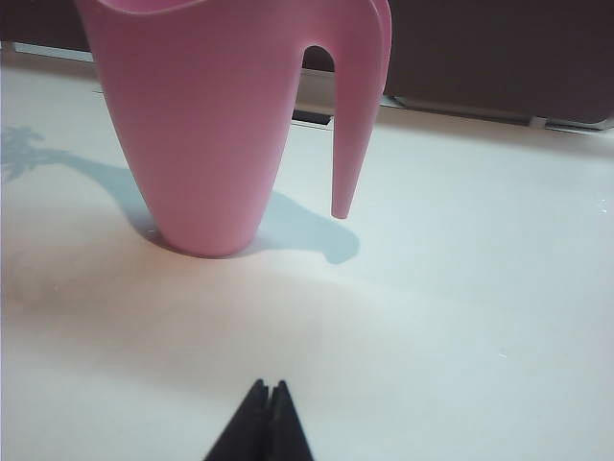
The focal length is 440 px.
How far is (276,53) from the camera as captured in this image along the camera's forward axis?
0.256m

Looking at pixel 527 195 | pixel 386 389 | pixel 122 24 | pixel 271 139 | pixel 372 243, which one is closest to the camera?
pixel 122 24

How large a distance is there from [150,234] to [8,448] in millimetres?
196

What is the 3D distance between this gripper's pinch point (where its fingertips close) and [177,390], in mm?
181

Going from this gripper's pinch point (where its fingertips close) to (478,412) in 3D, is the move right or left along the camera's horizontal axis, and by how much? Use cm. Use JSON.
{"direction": "right", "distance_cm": 10.6}

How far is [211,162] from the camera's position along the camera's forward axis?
0.957 feet

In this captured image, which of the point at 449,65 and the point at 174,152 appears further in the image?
the point at 449,65

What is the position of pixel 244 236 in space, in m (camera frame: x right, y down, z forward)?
(-0.057, 0.006, 0.362)

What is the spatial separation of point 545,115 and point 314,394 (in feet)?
2.094

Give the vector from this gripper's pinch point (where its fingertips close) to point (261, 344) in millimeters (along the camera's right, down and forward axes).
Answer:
(-25, 39, 192)

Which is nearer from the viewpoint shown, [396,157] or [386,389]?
[386,389]

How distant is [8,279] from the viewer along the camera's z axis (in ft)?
1.051

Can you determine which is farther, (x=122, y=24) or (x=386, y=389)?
(x=386, y=389)

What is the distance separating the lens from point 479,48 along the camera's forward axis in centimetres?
66.4

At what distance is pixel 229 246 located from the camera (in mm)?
359

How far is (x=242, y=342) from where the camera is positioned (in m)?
0.287

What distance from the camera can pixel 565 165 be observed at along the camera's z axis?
0.596 m

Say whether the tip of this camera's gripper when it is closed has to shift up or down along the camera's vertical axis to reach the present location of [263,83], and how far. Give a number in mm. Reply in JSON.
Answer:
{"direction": "up", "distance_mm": 125}

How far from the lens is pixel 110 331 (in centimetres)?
28.6

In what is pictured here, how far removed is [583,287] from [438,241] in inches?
4.83

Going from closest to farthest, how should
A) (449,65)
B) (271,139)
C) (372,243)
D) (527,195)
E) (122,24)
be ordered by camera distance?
(122,24)
(271,139)
(372,243)
(527,195)
(449,65)

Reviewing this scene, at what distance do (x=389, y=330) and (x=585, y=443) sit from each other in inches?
5.02

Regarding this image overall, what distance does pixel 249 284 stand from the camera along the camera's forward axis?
0.336 meters

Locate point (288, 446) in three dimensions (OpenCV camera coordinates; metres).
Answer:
(-0.004, 0.038, 0.078)

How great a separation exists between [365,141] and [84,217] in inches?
10.49

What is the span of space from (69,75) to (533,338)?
2.649ft

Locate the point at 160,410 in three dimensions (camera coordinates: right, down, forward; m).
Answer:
(-0.084, 0.100, 0.242)
